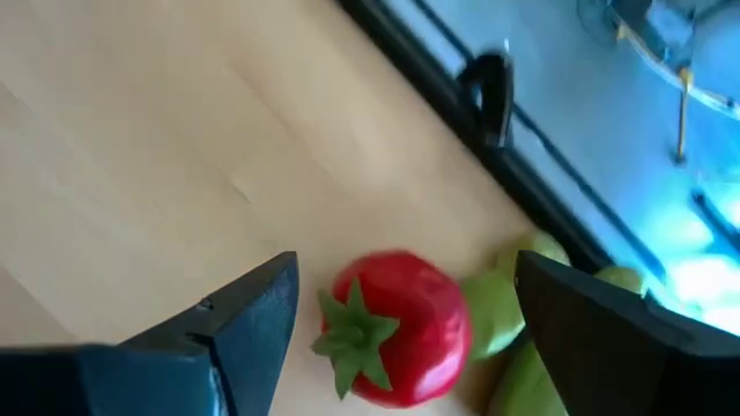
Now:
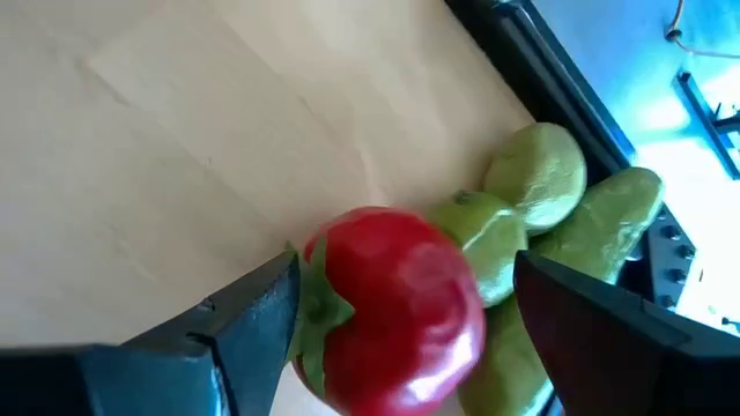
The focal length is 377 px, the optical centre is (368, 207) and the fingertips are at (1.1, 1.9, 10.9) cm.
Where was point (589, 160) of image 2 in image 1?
[574, 259]
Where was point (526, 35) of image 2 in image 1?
[524, 169]
